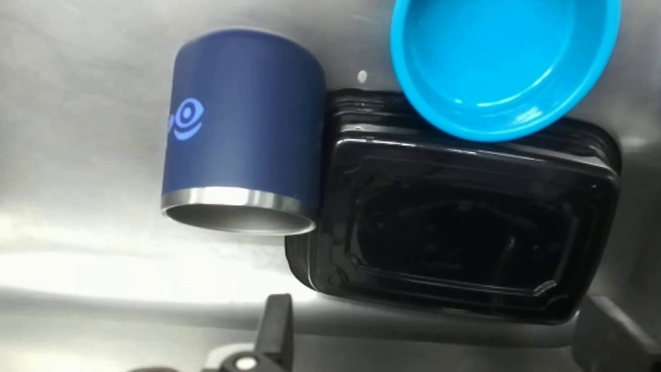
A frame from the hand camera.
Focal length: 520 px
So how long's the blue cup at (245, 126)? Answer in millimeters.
Looks like 121 mm.

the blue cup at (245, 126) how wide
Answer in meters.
0.082 m

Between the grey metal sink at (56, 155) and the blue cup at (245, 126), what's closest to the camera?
Should be the blue cup.

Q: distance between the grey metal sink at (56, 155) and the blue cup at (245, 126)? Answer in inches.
Around 6.8 in, point to point.

